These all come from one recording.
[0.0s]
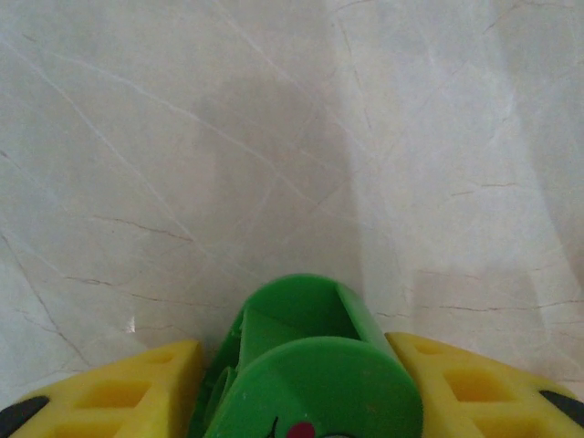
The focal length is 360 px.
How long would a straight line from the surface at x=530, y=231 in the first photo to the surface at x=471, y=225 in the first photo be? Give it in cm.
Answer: 1.7
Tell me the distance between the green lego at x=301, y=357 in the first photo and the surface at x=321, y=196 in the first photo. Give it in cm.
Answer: 4.0
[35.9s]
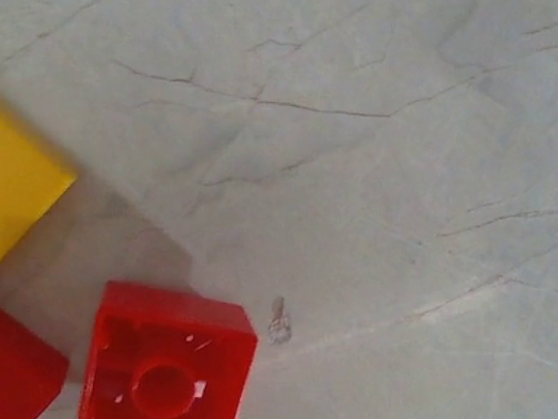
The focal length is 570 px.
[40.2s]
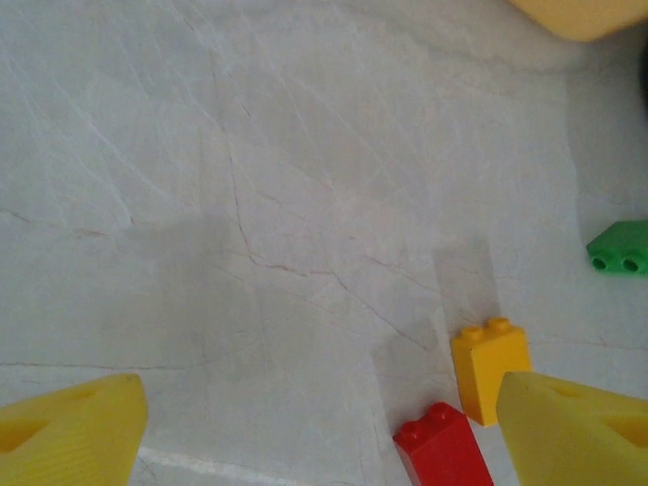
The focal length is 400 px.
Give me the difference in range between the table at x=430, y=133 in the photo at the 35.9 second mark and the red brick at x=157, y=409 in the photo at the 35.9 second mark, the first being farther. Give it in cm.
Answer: 2.6
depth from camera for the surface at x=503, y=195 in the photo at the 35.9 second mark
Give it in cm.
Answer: 14.2
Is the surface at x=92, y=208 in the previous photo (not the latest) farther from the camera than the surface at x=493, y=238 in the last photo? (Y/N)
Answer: N
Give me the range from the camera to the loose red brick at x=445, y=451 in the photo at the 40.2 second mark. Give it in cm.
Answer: 17.0
